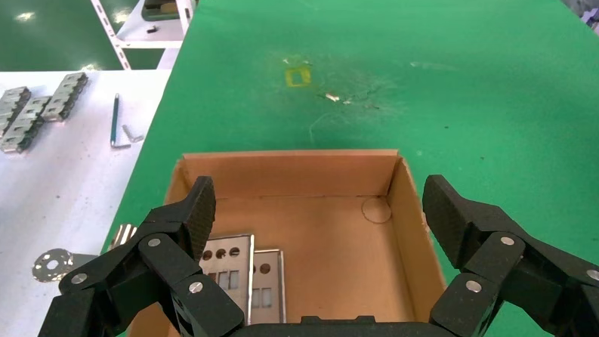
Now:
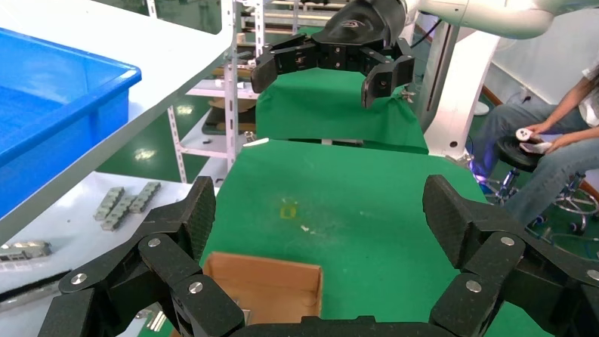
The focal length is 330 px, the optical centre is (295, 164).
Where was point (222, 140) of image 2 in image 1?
[174, 25]
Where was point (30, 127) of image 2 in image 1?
out of view
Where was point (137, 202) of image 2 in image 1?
[52, 104]
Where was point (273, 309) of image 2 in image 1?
[319, 238]
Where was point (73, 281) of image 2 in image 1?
on the gripper
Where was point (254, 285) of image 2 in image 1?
[273, 202]
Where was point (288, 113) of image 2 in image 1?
out of view
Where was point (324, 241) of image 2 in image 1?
[370, 112]
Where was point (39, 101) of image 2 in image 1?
out of view
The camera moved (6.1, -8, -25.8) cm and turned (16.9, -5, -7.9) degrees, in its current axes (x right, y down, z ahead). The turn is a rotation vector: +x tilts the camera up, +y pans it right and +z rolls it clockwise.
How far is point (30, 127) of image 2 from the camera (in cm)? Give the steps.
Match in image 1: out of view, so can't triangulate
Depth: about 26.5 cm
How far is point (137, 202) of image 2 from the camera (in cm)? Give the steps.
Match in image 1: (52, 104)
Lens distortion: small
Corrected for the turn = (52, 104) rotated by (-16.9, 5, 7.9) degrees = (102, 174)
Shift in x = 102 - 137 = -35 px
Pixels from centre = 102 - 295 = -193 px
Depth = (focal length * move right - pixels from centre * move ahead) / shift = (330 * 6.1 - (-193) * (-25.8)) / (-35) = (2013 - 4979.4) / (-35) = -2966.4 / (-35) = 84.8 cm
